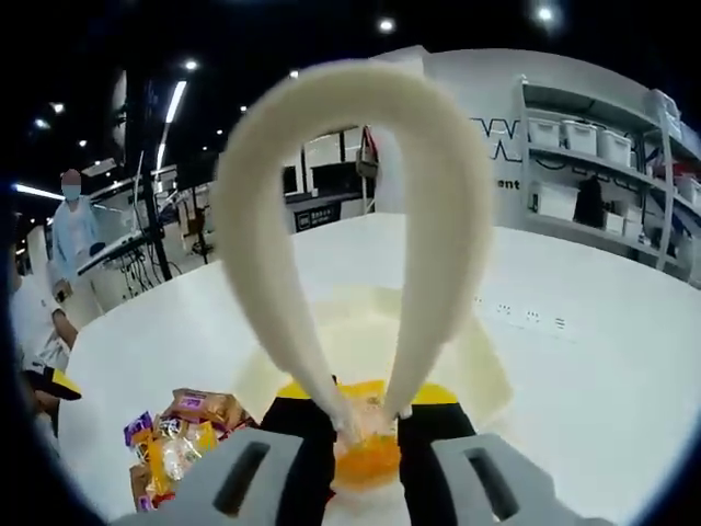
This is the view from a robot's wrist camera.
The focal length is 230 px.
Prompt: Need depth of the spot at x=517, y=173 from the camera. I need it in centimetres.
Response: 181.7

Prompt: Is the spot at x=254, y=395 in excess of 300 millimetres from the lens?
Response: Nope.

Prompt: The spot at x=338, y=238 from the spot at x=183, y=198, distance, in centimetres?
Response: 436.2

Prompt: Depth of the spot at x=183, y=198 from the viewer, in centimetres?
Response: 317.7

